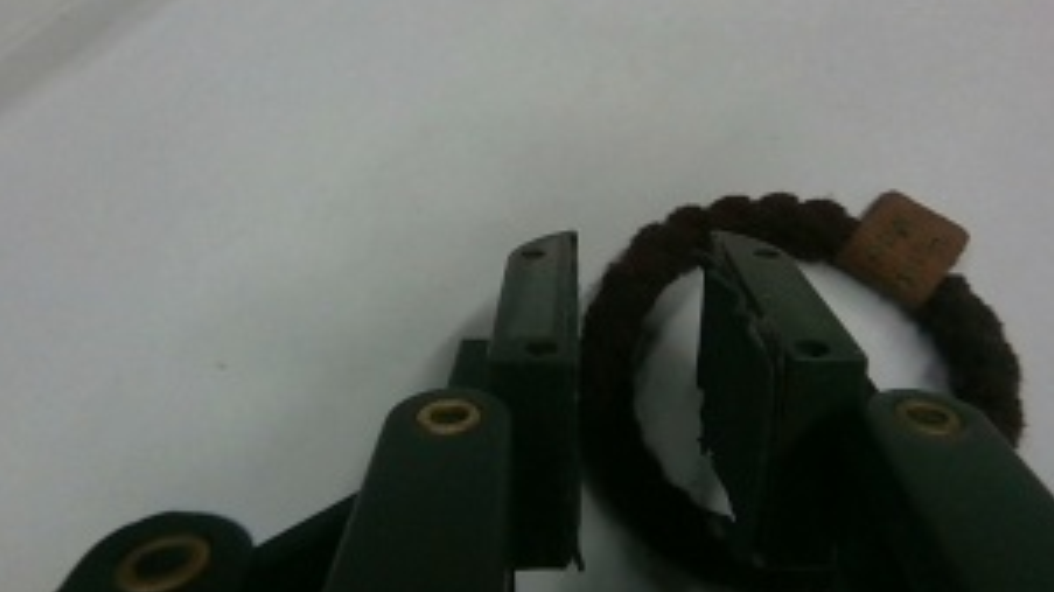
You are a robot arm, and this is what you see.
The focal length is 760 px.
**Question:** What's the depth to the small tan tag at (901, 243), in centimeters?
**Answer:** 11.3

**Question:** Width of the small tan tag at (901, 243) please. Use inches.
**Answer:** 0.6

